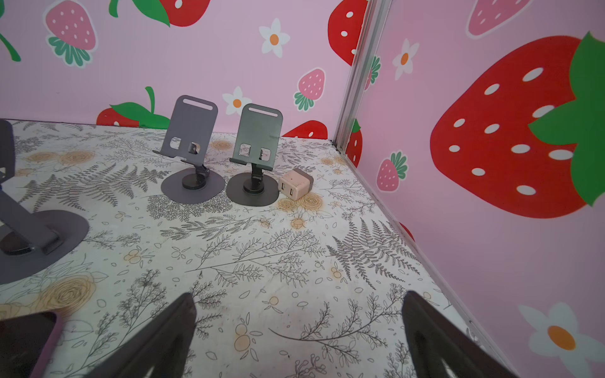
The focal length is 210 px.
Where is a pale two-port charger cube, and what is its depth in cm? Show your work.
Position in the image: (295, 184)
Endpoints: (283, 193), (308, 174)
Apparent span = √((308 - 283)² + (193 - 174)²) = 31 px
Physical span ≈ 5.0 cm
Depth = focal length · physical span / apparent span = 210 · 5.0 / 31 = 33.9 cm
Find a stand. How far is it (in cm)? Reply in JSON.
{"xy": [194, 184], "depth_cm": 31.4}
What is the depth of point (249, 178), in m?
0.36
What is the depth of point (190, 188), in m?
0.31
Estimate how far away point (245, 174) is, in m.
0.37
